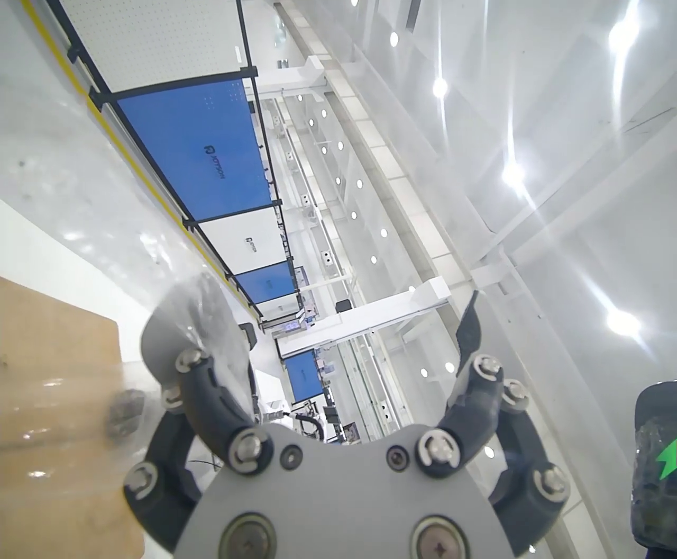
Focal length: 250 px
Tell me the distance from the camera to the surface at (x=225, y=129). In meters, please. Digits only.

2.12

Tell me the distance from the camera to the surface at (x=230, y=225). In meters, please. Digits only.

3.08

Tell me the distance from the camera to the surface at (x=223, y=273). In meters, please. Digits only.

3.79

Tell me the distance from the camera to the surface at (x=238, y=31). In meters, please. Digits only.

1.59

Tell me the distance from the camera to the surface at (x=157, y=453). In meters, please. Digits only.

0.07

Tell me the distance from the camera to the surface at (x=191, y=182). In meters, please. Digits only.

2.45

